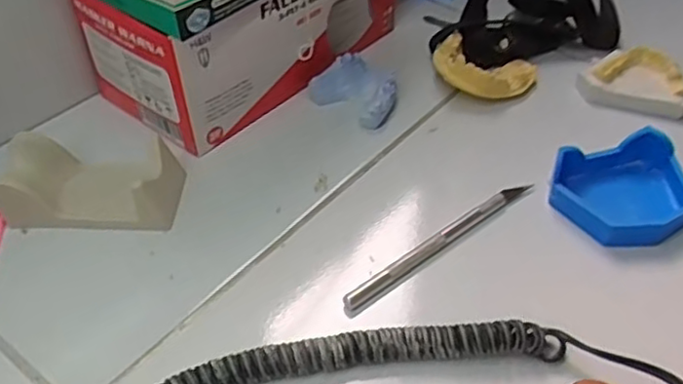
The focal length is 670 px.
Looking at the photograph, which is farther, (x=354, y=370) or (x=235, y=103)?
(x=235, y=103)

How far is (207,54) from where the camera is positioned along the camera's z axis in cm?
38.1

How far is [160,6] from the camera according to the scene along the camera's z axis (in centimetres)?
34.7

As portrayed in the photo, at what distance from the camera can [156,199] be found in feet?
1.222

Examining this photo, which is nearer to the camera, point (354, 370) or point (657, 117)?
point (354, 370)

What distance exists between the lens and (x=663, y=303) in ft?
1.894

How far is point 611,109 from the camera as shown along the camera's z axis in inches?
17.37

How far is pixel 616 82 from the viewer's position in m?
0.440

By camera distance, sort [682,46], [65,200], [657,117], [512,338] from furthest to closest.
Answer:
[682,46] → [657,117] → [65,200] → [512,338]

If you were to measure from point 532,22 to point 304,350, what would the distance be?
304 mm

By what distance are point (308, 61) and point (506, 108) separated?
0.137 meters

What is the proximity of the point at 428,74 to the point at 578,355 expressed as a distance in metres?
0.227

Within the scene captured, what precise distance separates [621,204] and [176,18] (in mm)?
266

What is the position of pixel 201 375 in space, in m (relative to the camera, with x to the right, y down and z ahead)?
(-0.062, 0.081, 0.302)

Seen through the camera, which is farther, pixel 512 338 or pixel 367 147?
pixel 367 147

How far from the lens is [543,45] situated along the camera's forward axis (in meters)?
0.481

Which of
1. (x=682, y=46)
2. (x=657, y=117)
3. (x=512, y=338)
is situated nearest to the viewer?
(x=512, y=338)

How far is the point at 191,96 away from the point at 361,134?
4.62 inches

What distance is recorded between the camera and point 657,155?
0.386 meters

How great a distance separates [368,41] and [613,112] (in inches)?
7.06

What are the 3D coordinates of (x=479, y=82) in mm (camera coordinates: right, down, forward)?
(92, -73, 437)

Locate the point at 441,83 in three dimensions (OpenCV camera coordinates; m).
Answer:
(0.069, -0.074, 0.454)

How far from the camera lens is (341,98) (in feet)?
1.484
